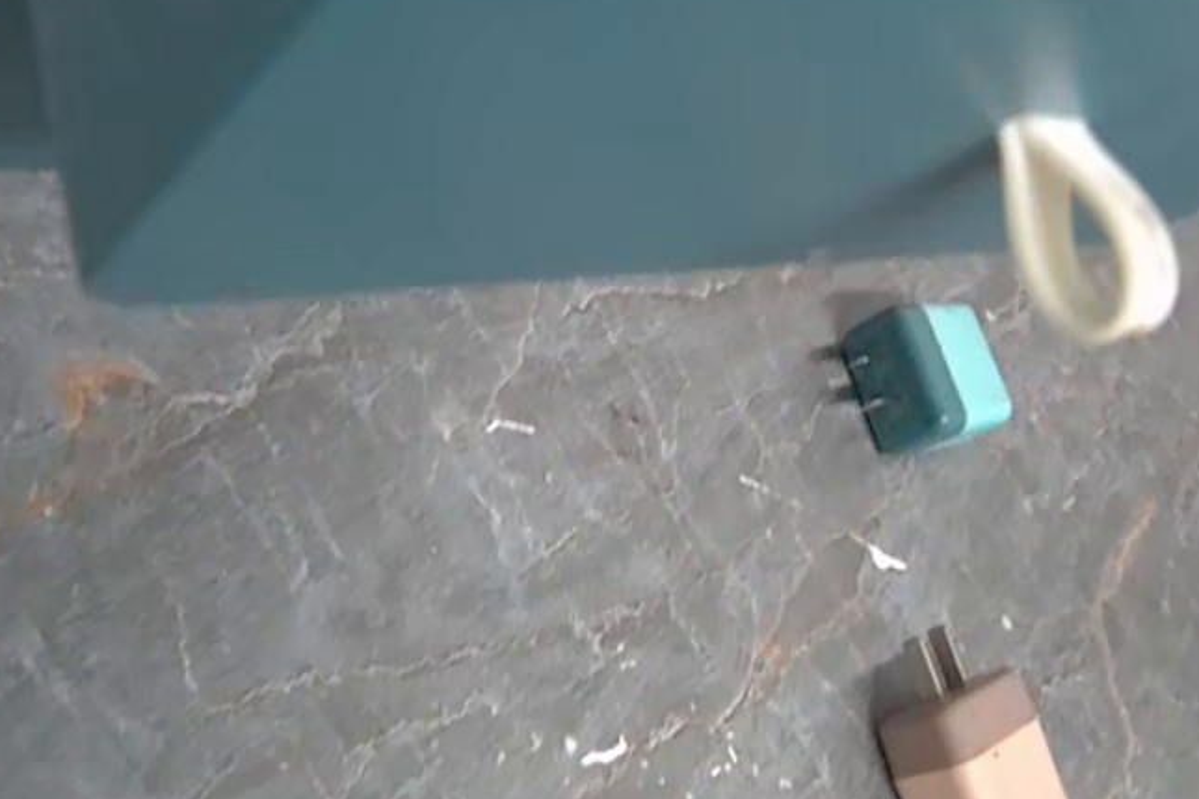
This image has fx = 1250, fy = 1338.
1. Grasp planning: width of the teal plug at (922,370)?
Something like 4.5 cm.
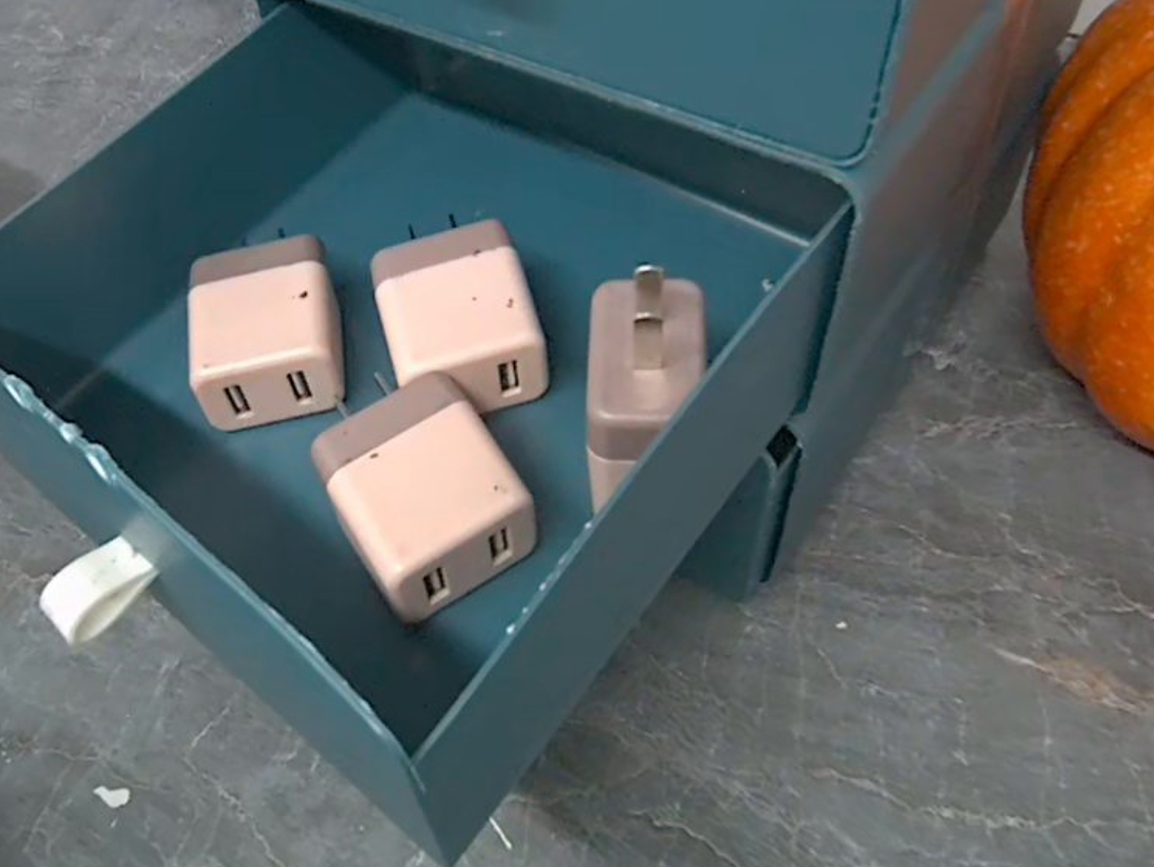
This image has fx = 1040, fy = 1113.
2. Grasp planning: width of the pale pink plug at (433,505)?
Something like 4.1 cm.
